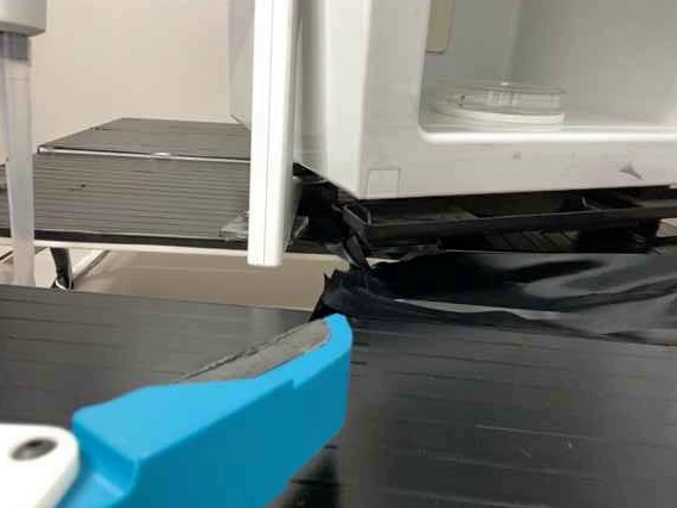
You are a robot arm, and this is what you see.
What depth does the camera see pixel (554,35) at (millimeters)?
520
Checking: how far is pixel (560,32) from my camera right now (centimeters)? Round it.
51
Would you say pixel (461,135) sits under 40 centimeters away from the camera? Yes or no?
Yes.
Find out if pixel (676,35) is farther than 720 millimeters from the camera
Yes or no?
No.
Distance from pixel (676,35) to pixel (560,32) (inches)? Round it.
5
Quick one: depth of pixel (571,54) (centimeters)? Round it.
50
